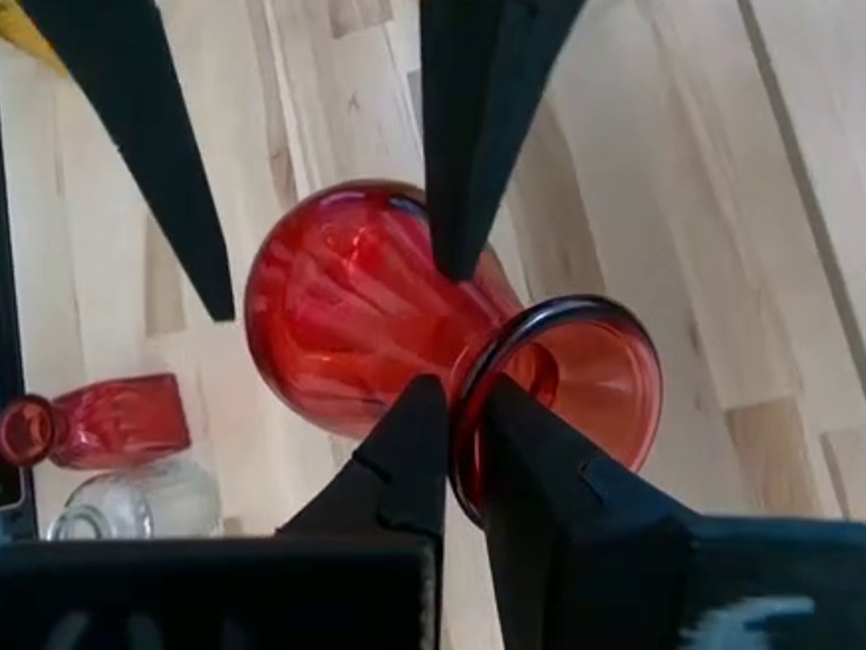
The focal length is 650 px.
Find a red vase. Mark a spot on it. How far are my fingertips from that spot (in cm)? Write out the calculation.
Where the fingertips would meet: at (460, 402), depth ≈ 10.9 cm
Red vase: at (114, 424), depth ≈ 36.6 cm
Forward = object depth − fingertip depth = 36.6 − 10.9 = 25.7 cm
Right of the fingertips ≈ -17.2 cm
Down from the fingertips ≈ 5.7 cm
Straight-line distance = √(forward² + right² + down²) = √(25.7² + (-17.2)² + 5.7²) = 31.4 cm
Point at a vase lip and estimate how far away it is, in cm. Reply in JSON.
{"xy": [573, 309], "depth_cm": 10.4}
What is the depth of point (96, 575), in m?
0.03
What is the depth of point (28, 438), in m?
0.33
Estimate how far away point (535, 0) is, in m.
0.10
